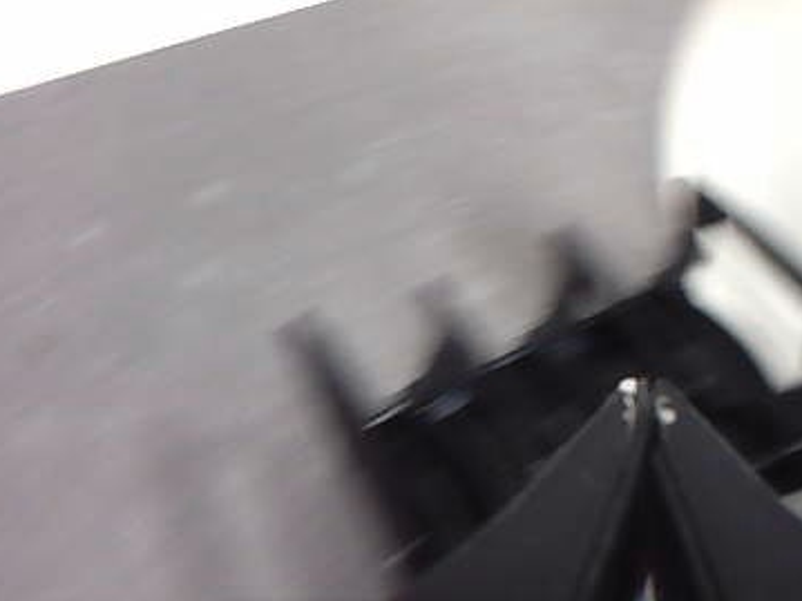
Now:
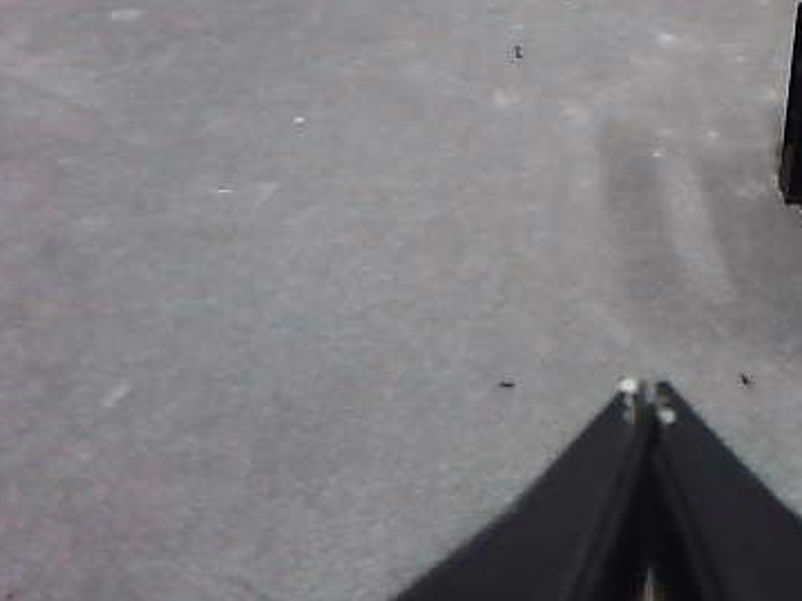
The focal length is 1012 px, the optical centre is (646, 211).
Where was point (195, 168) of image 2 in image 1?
out of view
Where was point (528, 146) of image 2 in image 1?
[64, 495]
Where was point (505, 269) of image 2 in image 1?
out of view
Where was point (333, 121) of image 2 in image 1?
out of view
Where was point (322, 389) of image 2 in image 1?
out of view
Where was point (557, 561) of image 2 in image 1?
on the gripper
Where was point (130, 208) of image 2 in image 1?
out of view
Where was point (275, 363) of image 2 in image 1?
out of view
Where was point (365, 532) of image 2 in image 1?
out of view
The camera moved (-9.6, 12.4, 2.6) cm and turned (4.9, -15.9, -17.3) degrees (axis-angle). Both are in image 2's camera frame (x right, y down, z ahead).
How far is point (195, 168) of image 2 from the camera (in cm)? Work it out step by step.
In image 1: out of view, so can't triangulate
Depth: about 41.6 cm
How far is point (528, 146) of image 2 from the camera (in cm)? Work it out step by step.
In image 1: (64, 495)
Lens distortion: small
Without the rotation = (64, 495) rotated by (-4.9, 15.9, 17.3) degrees = (321, 420)
Shift in y = 420 - 146 = 274 px
Pixels from centre = 420 - 211 = 209 px
Depth = (focal length * move down - pixels from centre * move ahead) / shift = (1012 * 12.4 - 209 * 2.6) / 274 = (12548.8 - 543.4) / 274 = 12005.4 / 274 = 43.8 cm
